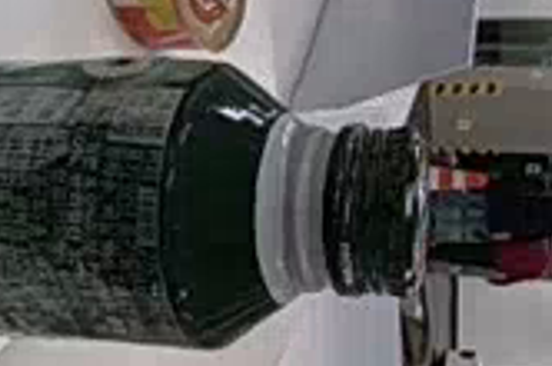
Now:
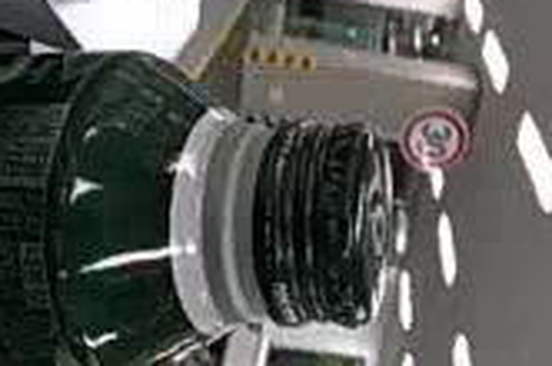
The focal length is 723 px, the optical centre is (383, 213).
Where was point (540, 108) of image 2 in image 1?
out of view
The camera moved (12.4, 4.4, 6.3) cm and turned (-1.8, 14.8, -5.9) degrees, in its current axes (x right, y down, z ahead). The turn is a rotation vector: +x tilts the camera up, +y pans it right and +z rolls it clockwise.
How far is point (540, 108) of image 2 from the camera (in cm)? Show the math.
Same point in image 1: out of view, so can't triangulate
Depth by eye ≈ 609.2 cm
